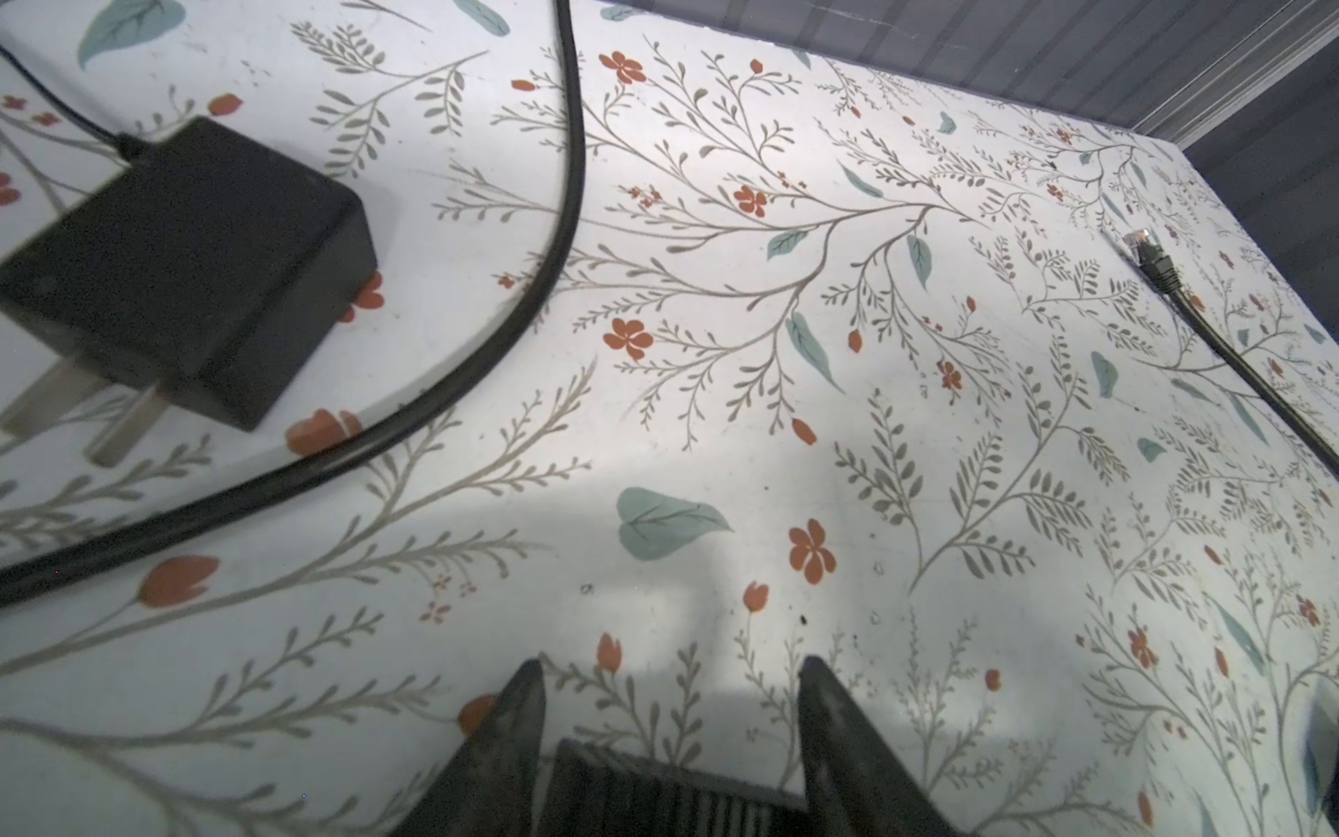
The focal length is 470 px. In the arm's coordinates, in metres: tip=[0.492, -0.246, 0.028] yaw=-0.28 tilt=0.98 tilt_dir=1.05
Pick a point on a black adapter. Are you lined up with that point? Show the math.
Black adapter: pixel (192, 280)
Where the gripper would land if lowered vertically: (641, 688)
Offset right in the image ≈ -0.095 m
Offset up in the image ≈ 0.062 m
Image right, in the arm's axes = (cos(yaw), sin(yaw)) = (cos(-0.28), sin(-0.28)) = (0.961, -0.276)
Image up, in the arm's axes = (-sin(yaw), cos(yaw)) = (0.276, 0.961)
Move = offset right × image right + offset up × image up = -0.095 × (0.961, -0.276) + 0.062 × (0.276, 0.961) = (-0.074, 0.086) m
New position = tip + move = (0.492, -0.246) + (-0.074, 0.086) = (0.418, -0.160) m
Length of the move = √((-0.074)² + 0.086²) = 0.113 m
Lined up (within 0.02 m)? 0.113 ≥ 0.02, so no
